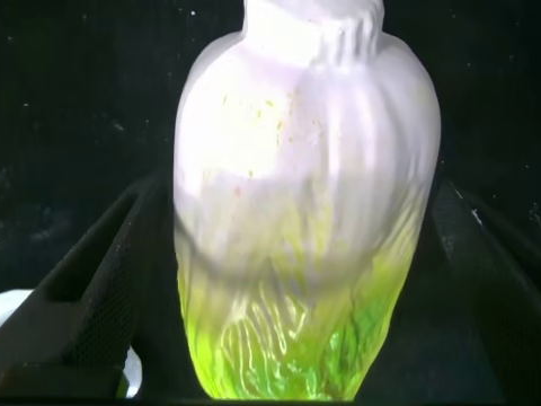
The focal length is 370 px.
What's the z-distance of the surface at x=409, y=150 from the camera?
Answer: 9.2 centimetres
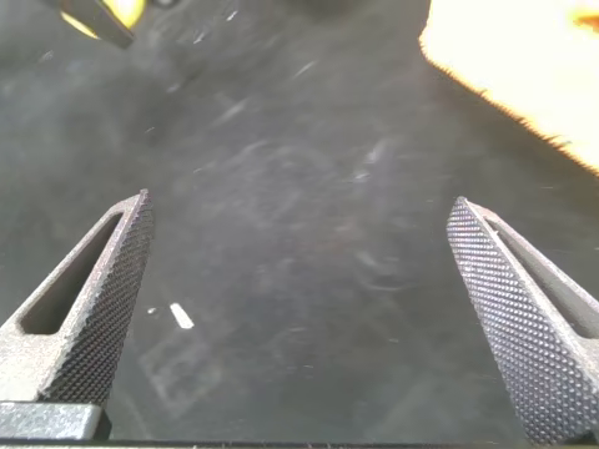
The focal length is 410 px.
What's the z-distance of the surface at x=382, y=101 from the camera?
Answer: 31.0 centimetres
